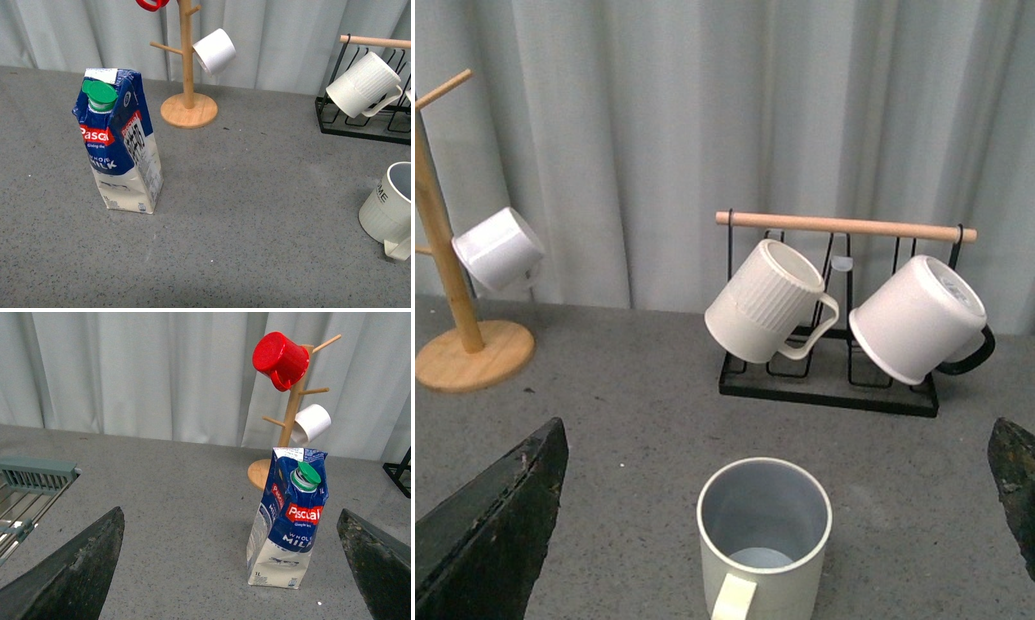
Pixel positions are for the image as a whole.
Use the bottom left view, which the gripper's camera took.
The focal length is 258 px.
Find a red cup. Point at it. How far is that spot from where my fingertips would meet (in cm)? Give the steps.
Where the fingertips would meet: pixel (231, 516), depth ≈ 10.2 cm
Red cup: pixel (279, 361), depth ≈ 39.7 cm
Ahead = object depth - fingertip depth = 39.7 - 10.2 = 29.5 cm
Right of the fingertips ≈ 10.5 cm
Down from the fingertips ≈ -18.7 cm
Total distance = √(ahead² + right² + down²) = √(29.5² + 10.5² + (-18.7)²) = 36.5 cm
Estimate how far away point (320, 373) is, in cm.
57.8
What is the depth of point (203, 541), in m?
0.44
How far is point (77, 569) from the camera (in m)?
0.07
